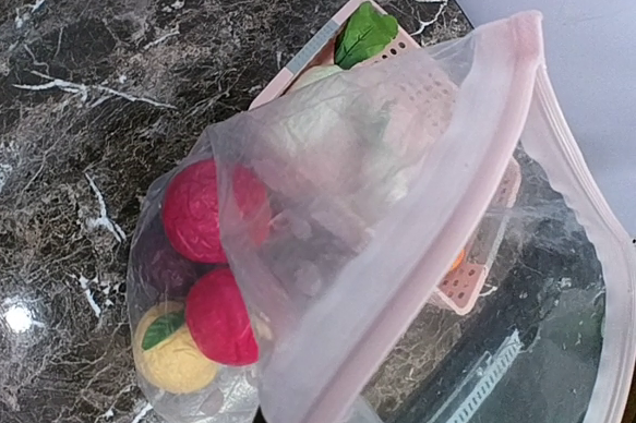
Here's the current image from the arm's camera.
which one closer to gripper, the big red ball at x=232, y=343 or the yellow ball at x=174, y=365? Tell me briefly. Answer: It's the big red ball that's closer.
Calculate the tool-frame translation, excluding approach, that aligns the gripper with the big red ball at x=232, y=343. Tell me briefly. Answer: Go 1.3 inches to the left and 3.9 inches down.
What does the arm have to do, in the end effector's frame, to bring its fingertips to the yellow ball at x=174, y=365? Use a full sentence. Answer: It's 3.2 inches to the left, 5.3 inches down and 4.8 inches forward in the gripper's frame.
